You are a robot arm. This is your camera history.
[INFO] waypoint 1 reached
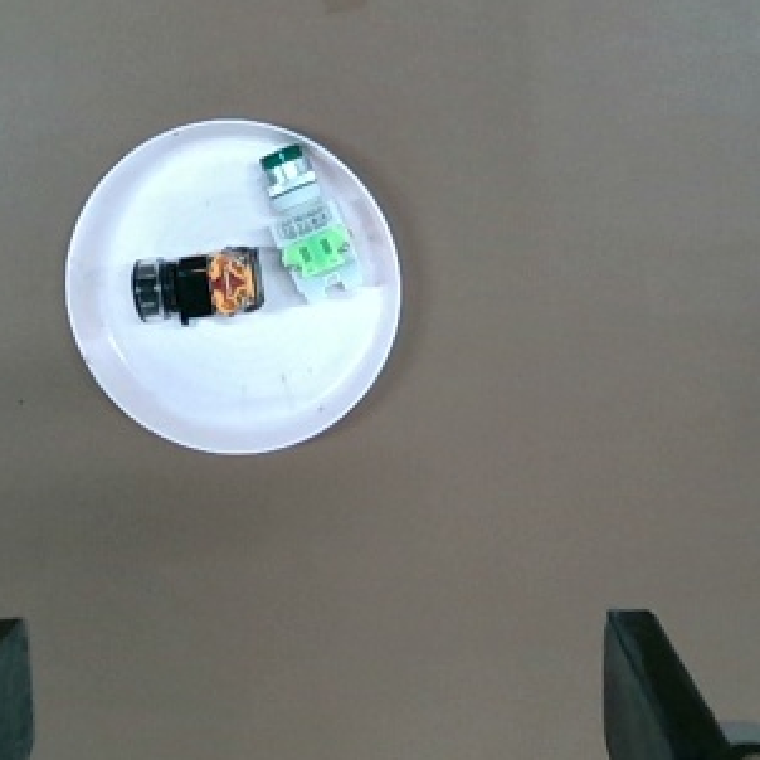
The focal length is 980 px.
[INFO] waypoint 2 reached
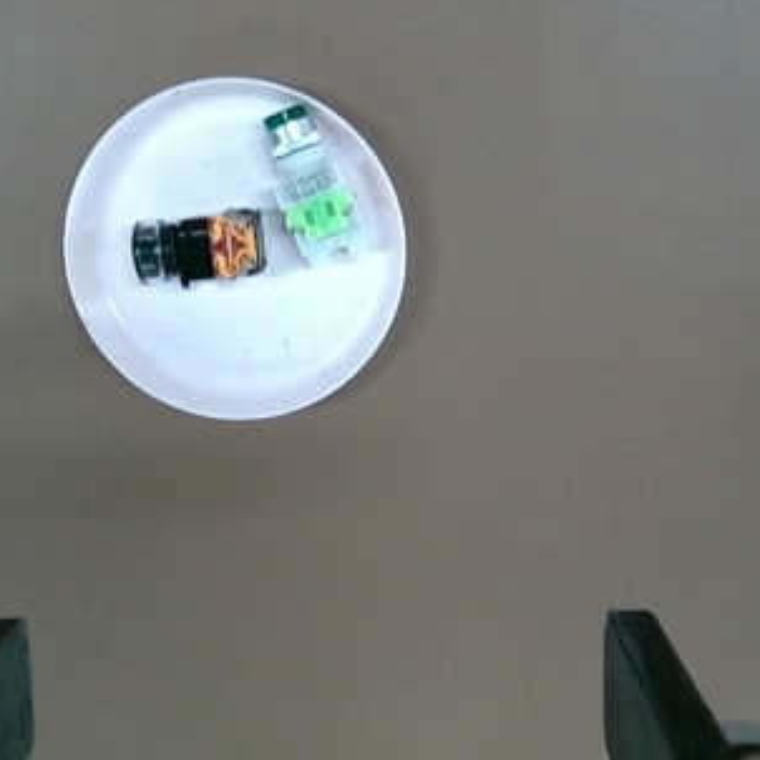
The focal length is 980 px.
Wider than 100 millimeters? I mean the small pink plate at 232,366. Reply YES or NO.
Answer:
YES
